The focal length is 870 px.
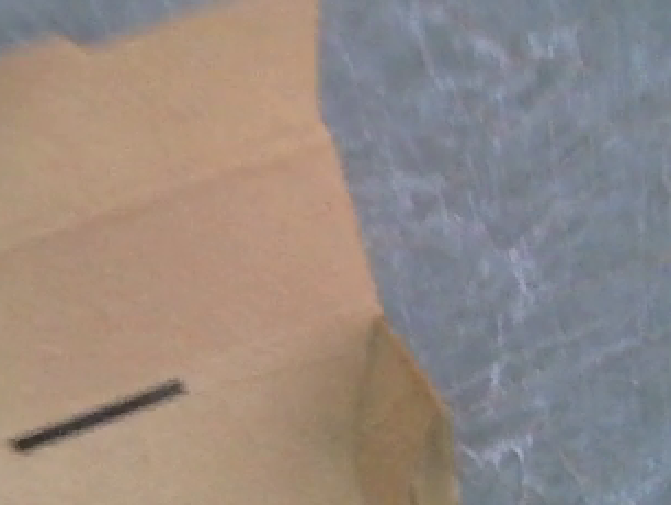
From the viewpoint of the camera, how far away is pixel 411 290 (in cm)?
31.1

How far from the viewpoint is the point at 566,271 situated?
351 mm

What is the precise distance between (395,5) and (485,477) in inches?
6.93

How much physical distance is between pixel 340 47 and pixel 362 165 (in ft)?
0.13

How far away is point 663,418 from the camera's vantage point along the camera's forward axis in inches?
15.06

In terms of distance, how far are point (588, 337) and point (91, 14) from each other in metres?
0.23

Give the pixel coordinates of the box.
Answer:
[91, 459]

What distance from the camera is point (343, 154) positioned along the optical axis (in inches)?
11.59

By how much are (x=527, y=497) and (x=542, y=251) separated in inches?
3.76

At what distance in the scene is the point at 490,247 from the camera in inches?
12.98

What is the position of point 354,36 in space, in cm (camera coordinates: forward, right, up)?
(29.6, 0.6, 7.3)

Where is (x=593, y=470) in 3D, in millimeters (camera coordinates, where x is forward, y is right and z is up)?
(362, 103, -89)

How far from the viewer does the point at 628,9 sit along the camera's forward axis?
36.4cm

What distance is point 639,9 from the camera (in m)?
0.37

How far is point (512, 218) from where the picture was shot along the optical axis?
33.5cm
